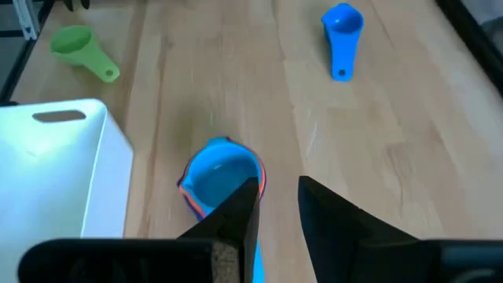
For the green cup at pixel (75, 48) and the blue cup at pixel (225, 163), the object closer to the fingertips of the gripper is the blue cup.
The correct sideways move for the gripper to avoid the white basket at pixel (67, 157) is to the right.
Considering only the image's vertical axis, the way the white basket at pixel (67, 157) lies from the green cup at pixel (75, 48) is down.
